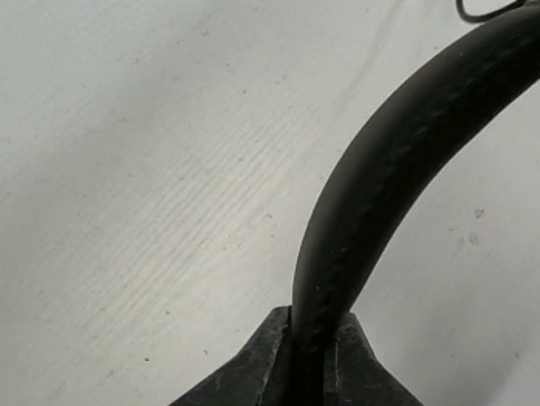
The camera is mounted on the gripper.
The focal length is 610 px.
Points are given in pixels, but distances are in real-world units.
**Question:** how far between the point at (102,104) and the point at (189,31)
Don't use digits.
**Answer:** Six centimetres.

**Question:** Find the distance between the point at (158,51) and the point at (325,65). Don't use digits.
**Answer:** Nine centimetres.

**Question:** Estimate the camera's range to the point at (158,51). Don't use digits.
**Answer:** Thirty-four centimetres.

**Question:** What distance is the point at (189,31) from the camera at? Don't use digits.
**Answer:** Thirty-four centimetres.

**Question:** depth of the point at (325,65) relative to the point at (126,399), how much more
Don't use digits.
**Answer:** Six centimetres.

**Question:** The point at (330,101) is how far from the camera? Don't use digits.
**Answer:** Thirty-four centimetres.

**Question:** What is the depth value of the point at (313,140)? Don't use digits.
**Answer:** Thirty-three centimetres.

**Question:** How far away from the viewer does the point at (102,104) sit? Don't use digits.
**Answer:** Thirty-three centimetres.

